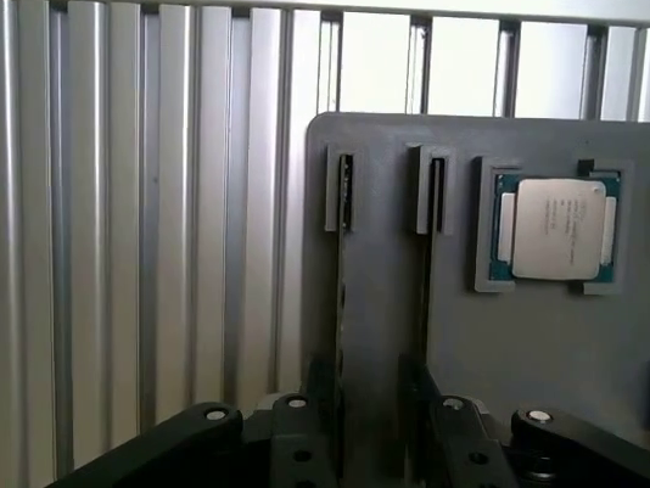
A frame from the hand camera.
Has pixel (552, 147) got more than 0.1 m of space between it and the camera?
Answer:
Yes
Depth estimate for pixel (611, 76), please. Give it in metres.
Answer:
0.21 m
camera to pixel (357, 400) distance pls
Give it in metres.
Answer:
0.22 m
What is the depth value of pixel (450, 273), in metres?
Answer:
0.21 m
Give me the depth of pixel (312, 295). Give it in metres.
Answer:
0.22 m
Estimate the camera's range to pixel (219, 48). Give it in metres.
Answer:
0.21 m
